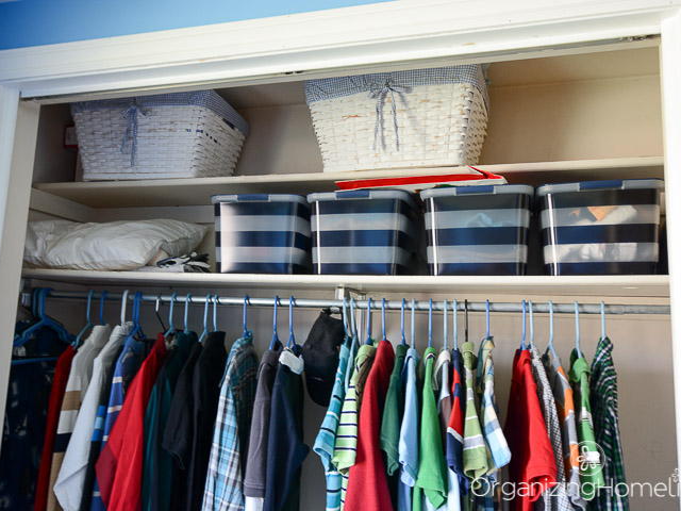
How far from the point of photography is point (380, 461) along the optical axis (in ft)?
4.43

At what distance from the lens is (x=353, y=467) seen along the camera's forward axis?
133cm

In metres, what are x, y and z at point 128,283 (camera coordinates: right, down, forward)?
(-0.79, 0.11, 2.08)

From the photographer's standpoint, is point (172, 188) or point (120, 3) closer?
point (120, 3)

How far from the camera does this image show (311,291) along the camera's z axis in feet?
6.63

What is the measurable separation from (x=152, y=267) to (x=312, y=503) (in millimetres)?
968

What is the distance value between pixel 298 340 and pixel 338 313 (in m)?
0.31

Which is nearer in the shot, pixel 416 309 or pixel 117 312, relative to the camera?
pixel 416 309

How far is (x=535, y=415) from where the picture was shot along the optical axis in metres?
1.28

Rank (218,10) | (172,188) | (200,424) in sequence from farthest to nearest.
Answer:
1. (172,188)
2. (200,424)
3. (218,10)

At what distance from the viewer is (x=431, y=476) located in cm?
128

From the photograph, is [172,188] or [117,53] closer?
[117,53]

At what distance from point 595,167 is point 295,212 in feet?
2.70

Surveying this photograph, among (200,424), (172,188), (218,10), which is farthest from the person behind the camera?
(172,188)

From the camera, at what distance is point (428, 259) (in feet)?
4.98

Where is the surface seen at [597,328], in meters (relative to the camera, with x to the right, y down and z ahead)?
(0.80, 0.23, 1.76)

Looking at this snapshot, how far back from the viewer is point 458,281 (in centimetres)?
144

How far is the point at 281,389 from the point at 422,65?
86cm

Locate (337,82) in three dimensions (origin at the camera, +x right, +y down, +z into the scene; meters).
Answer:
(-0.01, -0.50, 1.63)

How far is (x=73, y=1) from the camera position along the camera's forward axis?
1.34m

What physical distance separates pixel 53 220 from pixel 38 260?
0.62 ft

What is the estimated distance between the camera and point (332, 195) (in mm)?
1572

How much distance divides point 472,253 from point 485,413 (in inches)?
15.8
